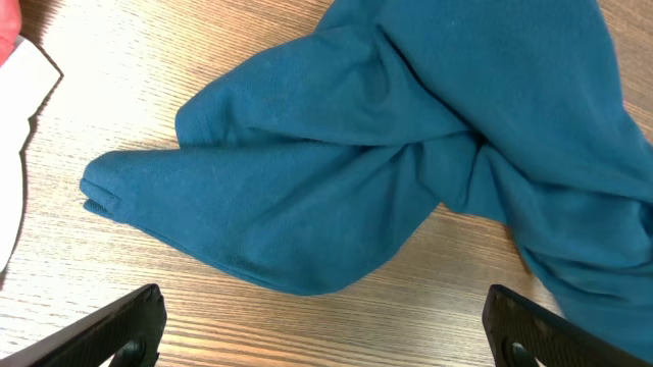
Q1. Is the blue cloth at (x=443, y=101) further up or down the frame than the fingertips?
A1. up

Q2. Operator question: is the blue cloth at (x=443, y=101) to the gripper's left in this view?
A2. no

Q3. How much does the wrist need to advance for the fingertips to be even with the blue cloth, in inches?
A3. roughly 6.7in

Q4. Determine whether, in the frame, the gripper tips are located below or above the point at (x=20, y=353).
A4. above

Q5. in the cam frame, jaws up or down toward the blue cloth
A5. up

